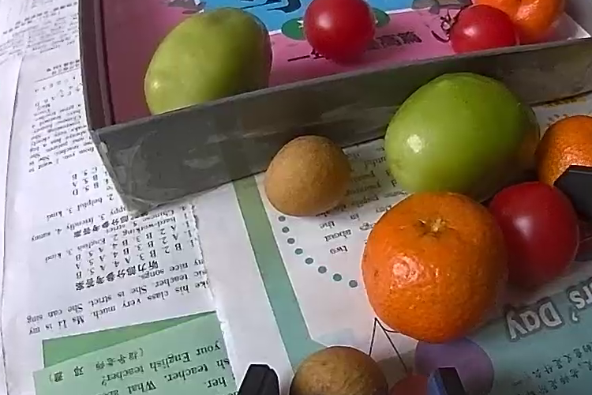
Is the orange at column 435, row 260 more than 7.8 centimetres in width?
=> Nope
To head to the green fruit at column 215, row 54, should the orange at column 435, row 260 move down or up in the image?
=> up
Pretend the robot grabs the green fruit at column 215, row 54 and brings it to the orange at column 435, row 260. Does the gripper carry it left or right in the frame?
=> right
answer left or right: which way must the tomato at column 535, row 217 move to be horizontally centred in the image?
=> left
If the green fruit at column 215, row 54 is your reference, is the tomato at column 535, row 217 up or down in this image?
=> down
